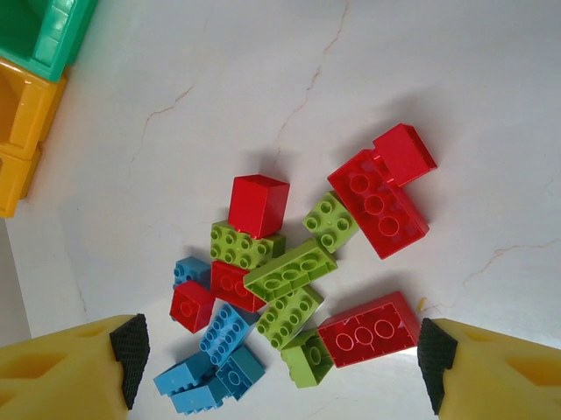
Question: In a horizontally flipped, selfie-style version of this photo, is the red lego seen at (380, 327) on the left or right?
Answer: Left.

Question: A hand reaching in from which edge of the photo is less likely to knock the red lego seen at (380, 327), right or left?
Answer: Left.

